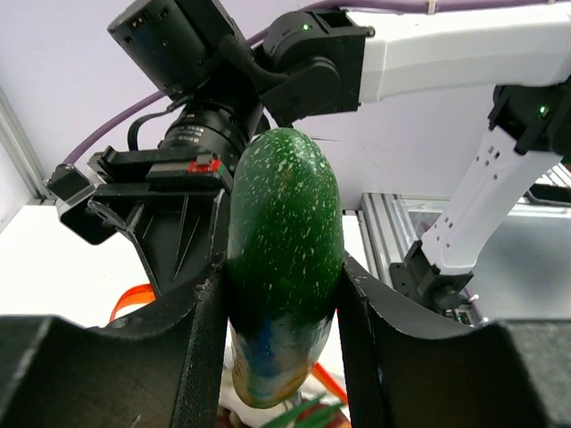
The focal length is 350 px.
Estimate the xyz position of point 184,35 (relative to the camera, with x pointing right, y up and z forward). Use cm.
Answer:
(-6.4, 11.1, 22.1)

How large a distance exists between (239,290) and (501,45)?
0.904ft

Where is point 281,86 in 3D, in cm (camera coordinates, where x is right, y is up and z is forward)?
(-0.3, 8.3, 23.1)

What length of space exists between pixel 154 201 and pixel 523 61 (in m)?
0.294

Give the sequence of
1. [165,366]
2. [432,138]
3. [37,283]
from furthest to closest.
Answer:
[432,138]
[37,283]
[165,366]

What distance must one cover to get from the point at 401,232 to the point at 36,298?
26.66 inches

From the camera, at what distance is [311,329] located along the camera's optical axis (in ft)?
0.378

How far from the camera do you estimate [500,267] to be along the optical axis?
67.0 cm

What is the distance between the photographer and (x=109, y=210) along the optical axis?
21.3 cm

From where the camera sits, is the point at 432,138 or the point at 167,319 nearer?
the point at 167,319

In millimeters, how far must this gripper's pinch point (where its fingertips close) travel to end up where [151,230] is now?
88

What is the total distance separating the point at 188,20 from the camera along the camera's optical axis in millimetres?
222

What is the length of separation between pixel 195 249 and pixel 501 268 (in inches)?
26.71

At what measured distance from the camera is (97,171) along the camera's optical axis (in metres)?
0.219

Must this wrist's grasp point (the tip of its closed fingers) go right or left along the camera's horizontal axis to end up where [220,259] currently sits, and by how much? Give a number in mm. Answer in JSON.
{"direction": "left", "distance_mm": 23}

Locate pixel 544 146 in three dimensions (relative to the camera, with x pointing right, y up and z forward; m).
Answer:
(0.245, 0.060, 0.326)

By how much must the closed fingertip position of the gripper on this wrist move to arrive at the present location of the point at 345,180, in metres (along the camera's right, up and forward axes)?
(0.137, 0.088, 0.642)

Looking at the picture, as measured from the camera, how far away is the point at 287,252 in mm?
101

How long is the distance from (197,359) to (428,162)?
0.770 m

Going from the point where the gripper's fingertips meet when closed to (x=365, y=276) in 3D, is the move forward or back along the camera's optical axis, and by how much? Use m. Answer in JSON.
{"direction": "back", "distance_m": 0.037}

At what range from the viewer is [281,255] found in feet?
0.333

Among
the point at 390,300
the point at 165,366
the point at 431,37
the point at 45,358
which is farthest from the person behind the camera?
the point at 431,37

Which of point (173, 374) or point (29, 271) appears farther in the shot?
point (29, 271)

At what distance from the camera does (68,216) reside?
9.81 inches

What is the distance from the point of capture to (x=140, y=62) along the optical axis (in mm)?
233

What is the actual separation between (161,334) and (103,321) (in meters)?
0.577

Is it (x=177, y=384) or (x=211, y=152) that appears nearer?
(x=177, y=384)
